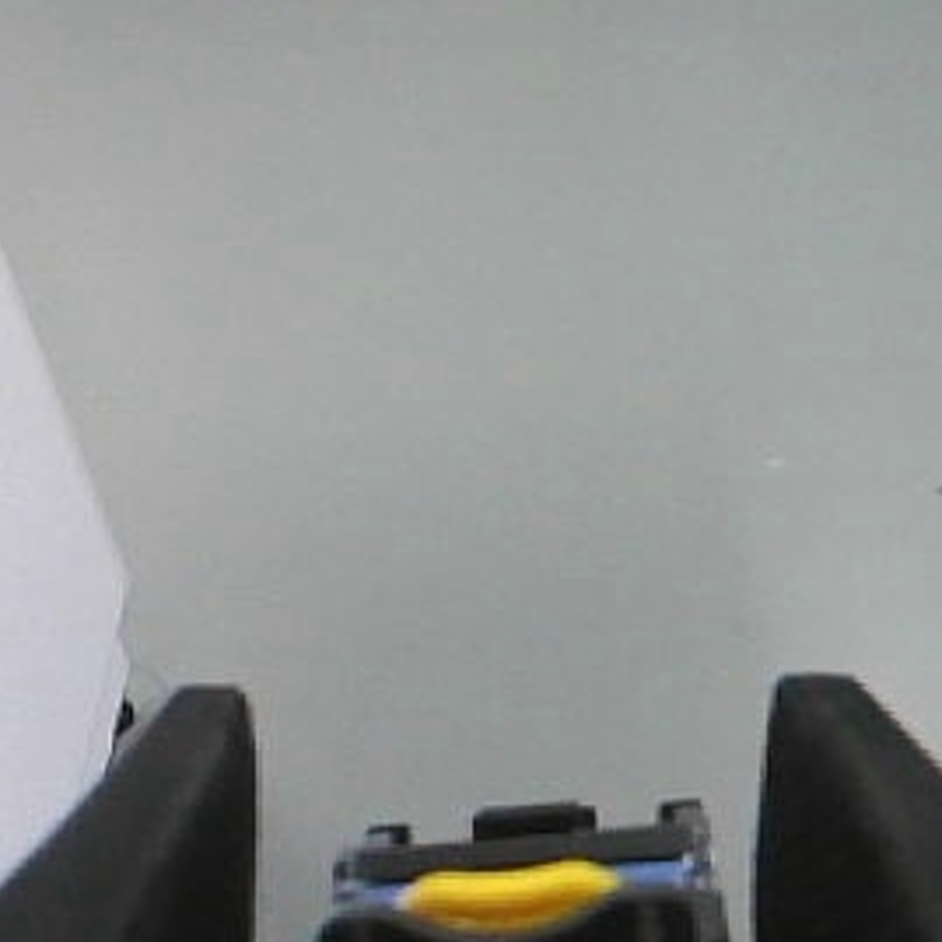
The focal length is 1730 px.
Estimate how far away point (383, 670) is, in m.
1.568
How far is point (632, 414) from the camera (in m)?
1.821
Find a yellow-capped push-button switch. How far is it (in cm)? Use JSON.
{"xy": [516, 898], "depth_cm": 11.4}
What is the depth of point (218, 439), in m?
1.904
